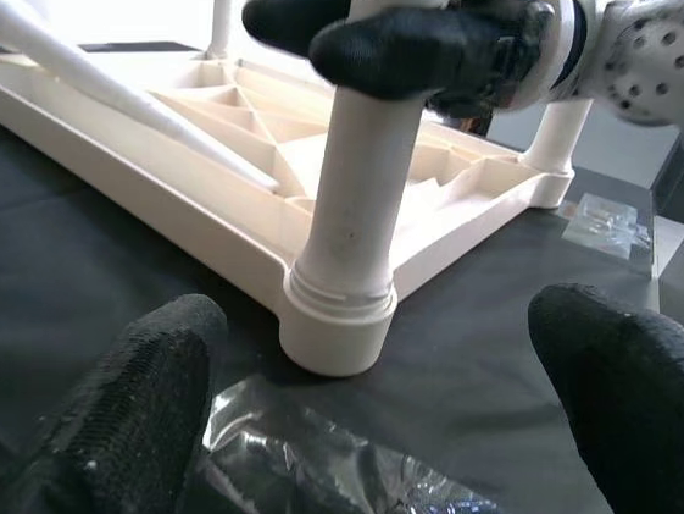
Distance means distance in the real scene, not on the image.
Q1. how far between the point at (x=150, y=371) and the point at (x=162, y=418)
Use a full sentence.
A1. A straight line from the point at (x=150, y=371) to the point at (x=162, y=418) would be 0.007 metres long.

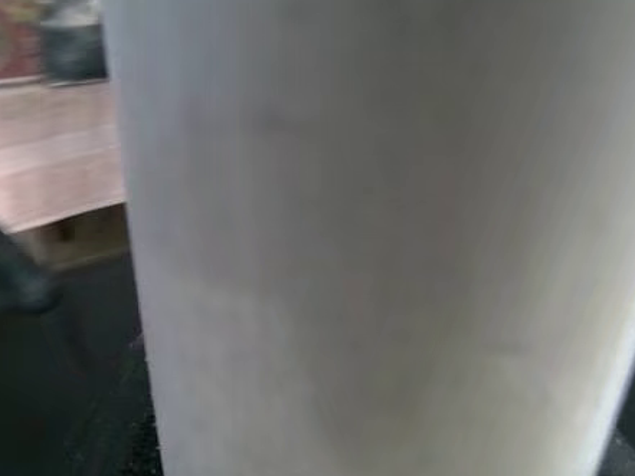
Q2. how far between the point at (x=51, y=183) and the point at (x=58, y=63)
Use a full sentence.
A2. A straight line from the point at (x=51, y=183) to the point at (x=58, y=63) would be 0.129 metres long.

